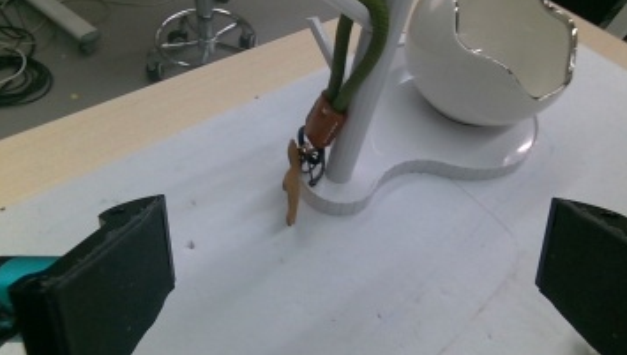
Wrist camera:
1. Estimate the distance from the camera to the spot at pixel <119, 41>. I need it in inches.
53.6 inches
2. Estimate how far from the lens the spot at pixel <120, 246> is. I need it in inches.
2.7 inches
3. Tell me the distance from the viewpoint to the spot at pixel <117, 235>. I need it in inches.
2.7 inches
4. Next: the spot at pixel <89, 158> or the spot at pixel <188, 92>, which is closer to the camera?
the spot at pixel <89, 158>
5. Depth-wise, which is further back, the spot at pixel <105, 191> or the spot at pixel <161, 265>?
the spot at pixel <105, 191>
